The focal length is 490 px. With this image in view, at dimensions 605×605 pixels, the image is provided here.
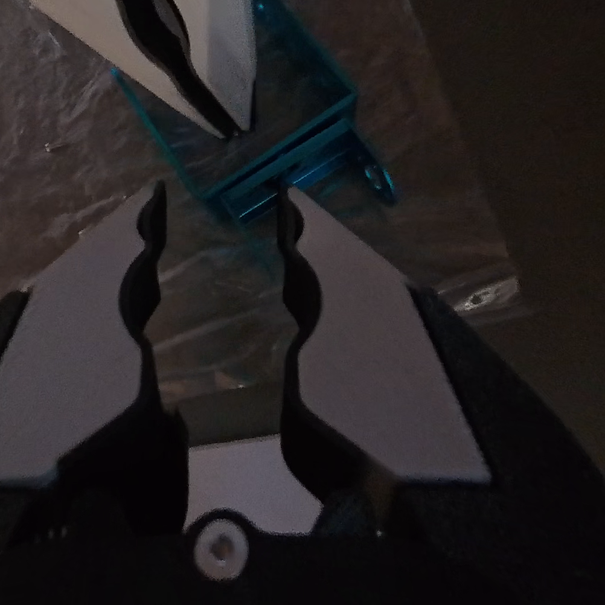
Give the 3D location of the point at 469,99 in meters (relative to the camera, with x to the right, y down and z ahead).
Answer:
(0.052, -0.067, 0.159)

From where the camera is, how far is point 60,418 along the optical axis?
0.068m

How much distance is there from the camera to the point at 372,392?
7.9 centimetres

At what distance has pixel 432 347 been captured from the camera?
8.7 cm

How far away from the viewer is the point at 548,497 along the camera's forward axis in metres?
0.070

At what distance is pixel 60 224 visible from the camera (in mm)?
162

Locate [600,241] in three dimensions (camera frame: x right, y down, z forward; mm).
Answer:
(83, -20, 153)

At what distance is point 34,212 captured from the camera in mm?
163

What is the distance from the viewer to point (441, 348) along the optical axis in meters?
0.087

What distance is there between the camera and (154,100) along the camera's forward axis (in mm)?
163

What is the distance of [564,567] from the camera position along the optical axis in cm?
6.4
